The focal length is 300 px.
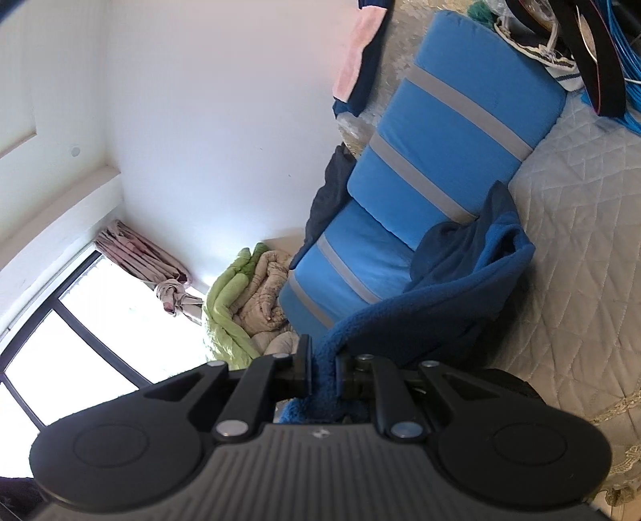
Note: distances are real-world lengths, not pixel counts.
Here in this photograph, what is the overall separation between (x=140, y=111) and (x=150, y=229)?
2.921ft

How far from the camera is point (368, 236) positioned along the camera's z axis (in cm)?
85.6

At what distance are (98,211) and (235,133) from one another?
1236 millimetres

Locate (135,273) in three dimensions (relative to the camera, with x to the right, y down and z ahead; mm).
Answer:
(-1283, 6, 1808)

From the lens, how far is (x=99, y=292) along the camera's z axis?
182.2cm

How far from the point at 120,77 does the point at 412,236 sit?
5.557 feet

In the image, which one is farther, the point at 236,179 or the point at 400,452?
the point at 236,179

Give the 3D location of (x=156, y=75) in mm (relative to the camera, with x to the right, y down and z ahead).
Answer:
(-799, -961, 1061)

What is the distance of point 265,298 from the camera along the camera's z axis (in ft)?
4.103

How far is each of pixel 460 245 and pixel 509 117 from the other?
0.299 m

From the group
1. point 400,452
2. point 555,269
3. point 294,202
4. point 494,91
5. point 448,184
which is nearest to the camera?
point 400,452

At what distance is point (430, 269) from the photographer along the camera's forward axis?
25.59 inches

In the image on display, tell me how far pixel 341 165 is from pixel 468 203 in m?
0.393

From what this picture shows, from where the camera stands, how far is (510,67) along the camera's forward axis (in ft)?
1.314

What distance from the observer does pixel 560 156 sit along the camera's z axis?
369 millimetres

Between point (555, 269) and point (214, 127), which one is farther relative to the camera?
point (214, 127)

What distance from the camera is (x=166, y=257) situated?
77.41 inches

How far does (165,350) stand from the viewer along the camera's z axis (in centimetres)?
179.6

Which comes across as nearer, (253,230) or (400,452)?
(400,452)

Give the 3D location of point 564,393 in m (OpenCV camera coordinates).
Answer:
(0.253, 0.125, 0.214)

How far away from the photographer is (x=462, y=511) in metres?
0.032

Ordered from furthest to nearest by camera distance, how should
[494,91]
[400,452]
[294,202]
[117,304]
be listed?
[117,304]
[294,202]
[494,91]
[400,452]

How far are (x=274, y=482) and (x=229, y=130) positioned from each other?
4.472ft
